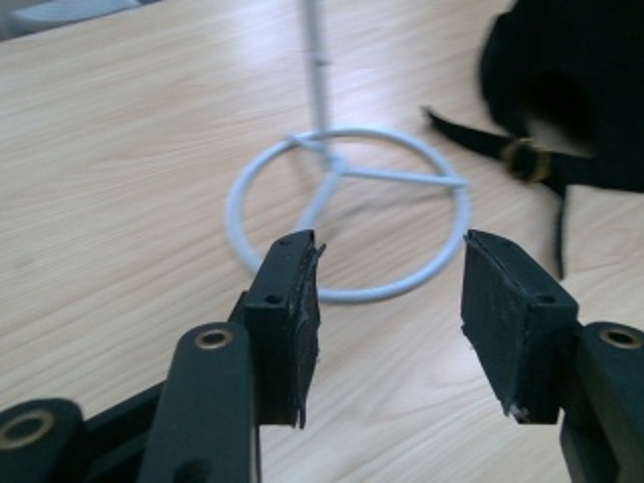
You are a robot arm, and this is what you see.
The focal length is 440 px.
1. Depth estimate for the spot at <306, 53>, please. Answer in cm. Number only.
37.2
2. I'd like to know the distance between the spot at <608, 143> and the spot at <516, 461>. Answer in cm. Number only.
20.6
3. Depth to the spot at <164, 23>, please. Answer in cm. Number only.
42.8
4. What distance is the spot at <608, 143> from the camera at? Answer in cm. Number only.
26.2
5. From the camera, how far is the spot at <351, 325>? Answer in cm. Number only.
20.5
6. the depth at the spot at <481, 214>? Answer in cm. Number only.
24.3
